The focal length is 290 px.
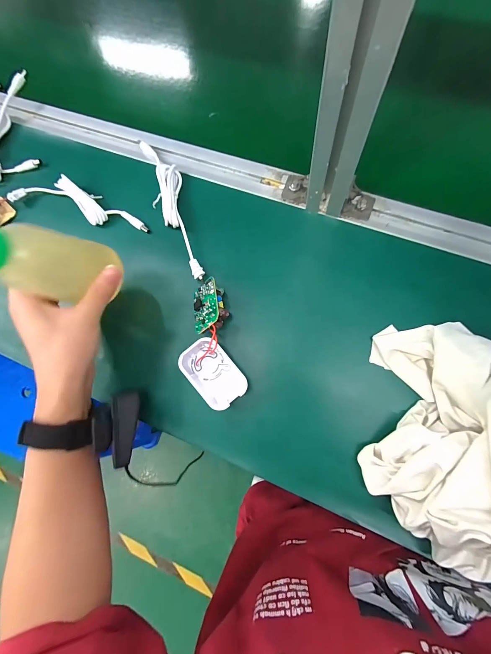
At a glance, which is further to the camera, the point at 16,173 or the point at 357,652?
the point at 16,173

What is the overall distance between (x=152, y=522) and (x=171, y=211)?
3.879ft

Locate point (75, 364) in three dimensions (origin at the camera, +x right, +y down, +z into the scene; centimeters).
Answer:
(-15.5, 3.5, 26.7)

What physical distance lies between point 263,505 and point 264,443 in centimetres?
16.6

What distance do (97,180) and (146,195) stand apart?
0.260 ft

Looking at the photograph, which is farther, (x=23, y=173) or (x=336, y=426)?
(x=23, y=173)

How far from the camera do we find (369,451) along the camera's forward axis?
0.953ft

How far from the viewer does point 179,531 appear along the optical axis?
42.71 inches

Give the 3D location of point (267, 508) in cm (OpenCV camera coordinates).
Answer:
(3.3, 26.6, 43.0)

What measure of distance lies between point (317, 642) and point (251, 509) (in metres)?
0.232

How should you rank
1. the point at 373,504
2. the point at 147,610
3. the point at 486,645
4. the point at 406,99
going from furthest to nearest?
the point at 147,610 → the point at 406,99 → the point at 373,504 → the point at 486,645

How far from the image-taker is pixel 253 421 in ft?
1.119

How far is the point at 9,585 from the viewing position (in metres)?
0.247

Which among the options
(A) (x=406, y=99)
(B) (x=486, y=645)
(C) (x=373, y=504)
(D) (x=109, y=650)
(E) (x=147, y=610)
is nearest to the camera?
(B) (x=486, y=645)

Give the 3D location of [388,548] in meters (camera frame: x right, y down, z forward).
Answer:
(0.142, 0.220, 0.292)

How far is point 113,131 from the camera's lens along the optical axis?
39.8 cm

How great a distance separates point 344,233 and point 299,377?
17.8 cm

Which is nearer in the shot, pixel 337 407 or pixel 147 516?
pixel 337 407

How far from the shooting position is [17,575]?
249mm

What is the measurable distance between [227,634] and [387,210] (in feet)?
1.493

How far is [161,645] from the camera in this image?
26.0 cm

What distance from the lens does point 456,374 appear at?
0.884ft

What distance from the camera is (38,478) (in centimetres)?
25.8
